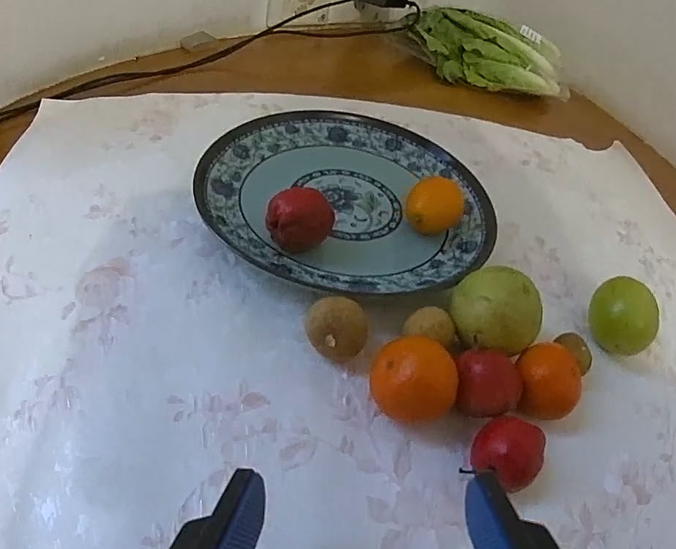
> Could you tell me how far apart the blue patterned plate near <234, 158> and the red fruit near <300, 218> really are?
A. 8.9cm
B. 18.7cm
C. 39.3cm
A.
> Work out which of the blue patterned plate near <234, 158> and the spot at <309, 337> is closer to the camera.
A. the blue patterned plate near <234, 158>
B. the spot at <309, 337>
B.
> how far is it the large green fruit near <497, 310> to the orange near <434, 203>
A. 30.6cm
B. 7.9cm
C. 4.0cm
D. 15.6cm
B.
